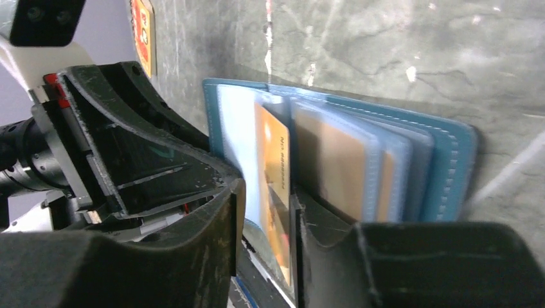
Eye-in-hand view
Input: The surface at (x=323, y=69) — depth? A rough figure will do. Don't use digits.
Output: One hundred nineteen millimetres.
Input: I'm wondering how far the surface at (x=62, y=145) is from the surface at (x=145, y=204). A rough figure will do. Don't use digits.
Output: Sixty-one millimetres.
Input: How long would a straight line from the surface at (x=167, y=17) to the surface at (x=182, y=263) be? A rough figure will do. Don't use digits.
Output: Three hundred five millimetres.
